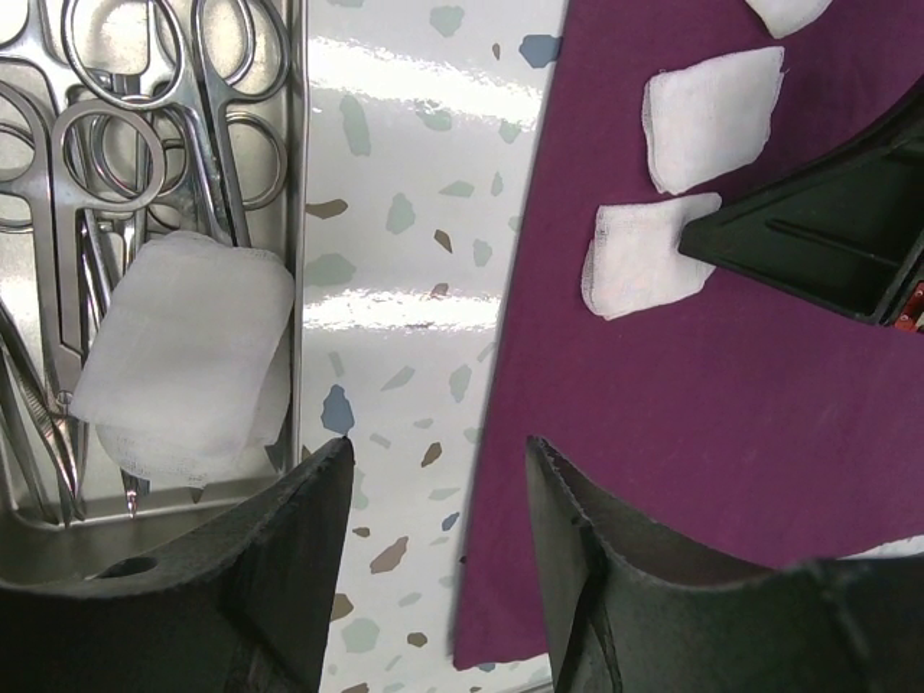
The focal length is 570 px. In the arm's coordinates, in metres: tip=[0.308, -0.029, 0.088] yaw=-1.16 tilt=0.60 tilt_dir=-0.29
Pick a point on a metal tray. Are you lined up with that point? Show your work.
Metal tray: pixel (44, 552)
Going straight down, the gripper lands at: (364, 343)
Offset right in the picture ~ -0.110 m
Offset up in the picture ~ -0.048 m
Picture right, in the arm's axes = (cos(yaw), sin(yaw)) = (cos(-1.16), sin(-1.16)) = (0.399, -0.917)
Picture up, in the arm's axes = (-sin(yaw), cos(yaw)) = (0.917, 0.399)
Move = offset right * picture right + offset up * picture up = -0.110 * (0.399, -0.917) + (-0.048) * (0.917, 0.399) = (-0.088, 0.082) m
New position = tip + move = (0.308, -0.029) + (-0.088, 0.082) = (0.220, 0.053) m
Distance to move = sqrt((-0.088)**2 + 0.082**2) = 0.120 m
Lined up (within 0.02 m)? 0.120 >= 0.02, so no
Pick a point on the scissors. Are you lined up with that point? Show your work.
Scissors: pixel (197, 93)
Going straight down, the gripper lands at: (364, 343)
Offset right in the picture ~ -0.044 m
Offset up in the picture ~ 0.086 m
Picture right, in the arm's axes = (cos(yaw), sin(yaw)) = (cos(-1.16), sin(-1.16)) = (0.399, -0.917)
Picture up, in the arm's axes = (-sin(yaw), cos(yaw)) = (0.917, 0.399)
Move = offset right * picture right + offset up * picture up = -0.044 * (0.399, -0.917) + 0.086 * (0.917, 0.399) = (0.061, 0.075) m
New position = tip + move = (0.308, -0.029) + (0.061, 0.075) = (0.369, 0.046) m
Distance to move = sqrt(0.061**2 + 0.075**2) = 0.097 m
Lined up (within 0.02 m)? 0.097 >= 0.02, so no
